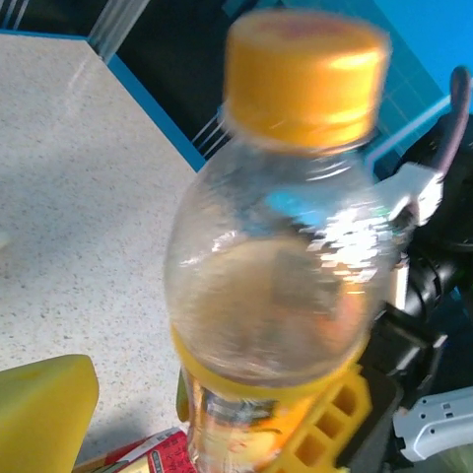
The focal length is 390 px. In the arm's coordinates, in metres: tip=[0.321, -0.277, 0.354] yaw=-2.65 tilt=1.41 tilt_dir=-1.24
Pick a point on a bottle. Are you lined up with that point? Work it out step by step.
Bottle: pixel (295, 217)
Where the gripper would land if it went straight down: (237, 402)
Offset right in the picture ≈ -0.022 m, after correcting for the viewing angle (in raw pixels, the point is right of the landing spot)
Offset up in the picture ≈ 0.020 m
Picture right, in the arm's axes = (cos(yaw), sin(yaw)) = (cos(-2.65), sin(-2.65)) = (-0.882, -0.472)
Picture up, in the arm's axes = (-sin(yaw), cos(yaw)) = (0.472, -0.882)
Move = offset right × picture right + offset up × picture up = -0.022 × (-0.882, -0.472) + 0.020 × (0.472, -0.882) = (0.029, -0.007) m
Goal = tip + move = (0.321, -0.277) + (0.029, -0.007) = (0.350, -0.284) m
Length of the move = √(0.029² + (-0.007)²) = 0.030 m
Lined up (within 0.02 m)? 0.030 ≥ 0.02, so no
